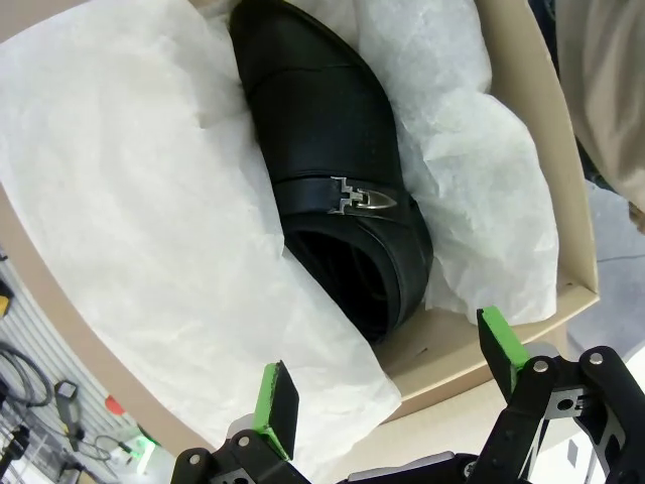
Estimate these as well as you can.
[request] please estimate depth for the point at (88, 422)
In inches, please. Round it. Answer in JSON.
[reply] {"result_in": 25}
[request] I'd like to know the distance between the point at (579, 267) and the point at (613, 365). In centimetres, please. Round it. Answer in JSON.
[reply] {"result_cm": 21}
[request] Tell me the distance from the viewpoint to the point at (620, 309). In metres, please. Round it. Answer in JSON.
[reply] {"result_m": 1.08}
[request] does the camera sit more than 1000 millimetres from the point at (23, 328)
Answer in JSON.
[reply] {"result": false}
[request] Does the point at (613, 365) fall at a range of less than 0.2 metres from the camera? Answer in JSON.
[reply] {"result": true}
